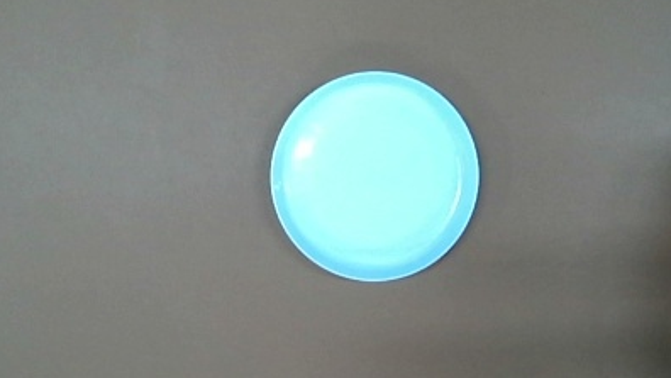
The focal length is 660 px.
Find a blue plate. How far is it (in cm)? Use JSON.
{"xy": [373, 165], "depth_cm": 59.6}
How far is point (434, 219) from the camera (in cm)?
60.0
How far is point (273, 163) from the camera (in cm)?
59.0
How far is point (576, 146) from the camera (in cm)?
60.0
